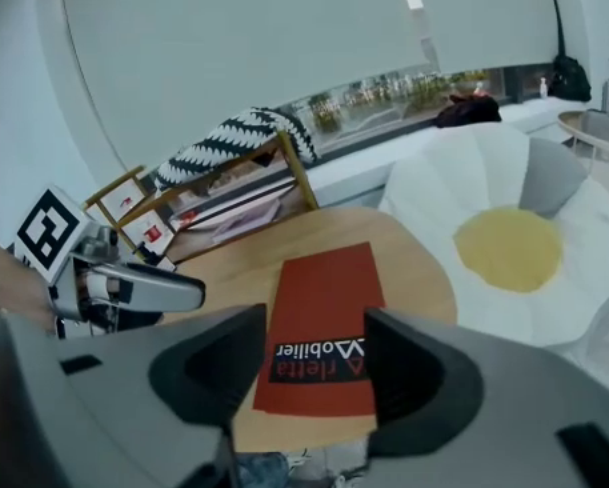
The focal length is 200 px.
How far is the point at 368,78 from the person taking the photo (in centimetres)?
69.7

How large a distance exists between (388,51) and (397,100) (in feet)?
1.026

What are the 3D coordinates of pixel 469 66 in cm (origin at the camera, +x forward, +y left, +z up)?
(59.8, -87.9, 89.2)

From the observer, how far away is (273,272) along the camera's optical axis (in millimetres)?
443

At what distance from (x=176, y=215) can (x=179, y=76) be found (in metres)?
0.823

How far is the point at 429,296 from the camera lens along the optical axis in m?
0.269

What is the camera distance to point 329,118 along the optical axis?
955 mm

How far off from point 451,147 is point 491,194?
0.802 feet

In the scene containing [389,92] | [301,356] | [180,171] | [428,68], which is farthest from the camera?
[389,92]

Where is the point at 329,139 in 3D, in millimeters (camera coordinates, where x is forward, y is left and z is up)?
(1033, -143, 592)

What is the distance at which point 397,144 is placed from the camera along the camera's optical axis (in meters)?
0.893

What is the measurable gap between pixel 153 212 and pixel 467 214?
1534 millimetres

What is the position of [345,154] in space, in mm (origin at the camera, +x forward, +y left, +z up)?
(1031, -232, 500)

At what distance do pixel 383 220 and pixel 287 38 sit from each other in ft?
2.823

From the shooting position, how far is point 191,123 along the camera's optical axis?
0.787m

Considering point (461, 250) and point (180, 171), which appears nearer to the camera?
point (180, 171)

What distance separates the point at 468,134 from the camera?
586 mm

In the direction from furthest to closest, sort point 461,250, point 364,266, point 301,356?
point 461,250, point 364,266, point 301,356

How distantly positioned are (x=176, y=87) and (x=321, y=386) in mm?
1163

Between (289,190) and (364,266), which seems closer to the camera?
(364,266)

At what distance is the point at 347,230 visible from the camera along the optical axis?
457 millimetres

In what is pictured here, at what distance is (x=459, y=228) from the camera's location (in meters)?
0.615

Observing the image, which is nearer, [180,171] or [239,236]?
[180,171]
